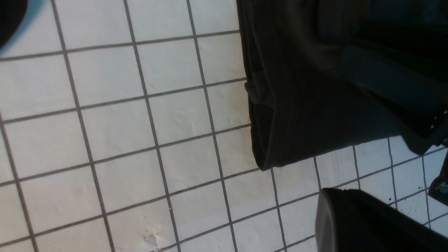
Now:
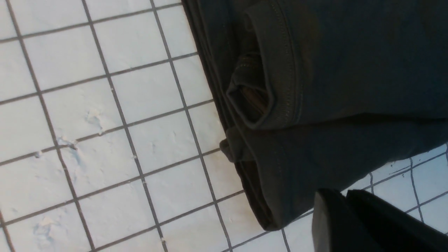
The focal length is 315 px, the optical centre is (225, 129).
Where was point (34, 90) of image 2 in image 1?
[100, 213]
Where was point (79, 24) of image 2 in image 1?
[147, 149]
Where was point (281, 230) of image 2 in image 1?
out of view
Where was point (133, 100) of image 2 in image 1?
[187, 218]
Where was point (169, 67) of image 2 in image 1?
[221, 186]
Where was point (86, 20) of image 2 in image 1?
[153, 145]
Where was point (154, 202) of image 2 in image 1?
out of view
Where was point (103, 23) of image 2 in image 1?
[168, 148]
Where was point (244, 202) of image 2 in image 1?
out of view
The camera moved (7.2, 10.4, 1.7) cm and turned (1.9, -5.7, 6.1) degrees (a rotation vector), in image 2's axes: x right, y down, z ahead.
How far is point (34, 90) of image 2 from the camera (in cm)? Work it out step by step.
Match in image 1: (100, 213)
Lens distortion: small
Without the rotation = (100, 213) rotated by (-1.9, 5.7, -6.1) degrees = (144, 232)
Parallax in y = 232 - 90 = 142 px
Pixels from centre = 232 - 129 = 103 px
Depth = (focal length × move down - pixels from centre × move ahead) / parallax = (315 × 10.4 - 103 × 1.7) / 142 = (3276 - 175.1) / 142 = 3100.9 / 142 = 21.8 cm
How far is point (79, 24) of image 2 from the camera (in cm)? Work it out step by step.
Match in image 1: (147, 149)
Lens distortion: small
Without the rotation = (147, 149) rotated by (-1.9, 5.7, -6.1) degrees = (182, 165)
Parallax in y = 165 - 24 = 141 px
Pixels from centre = 165 - 129 = 36 px
Depth = (focal length × move down - pixels from centre × move ahead) / parallax = (315 × 10.4 - 36 × 1.7) / 141 = (3276 - 61.2) / 141 = 3214.8 / 141 = 22.8 cm
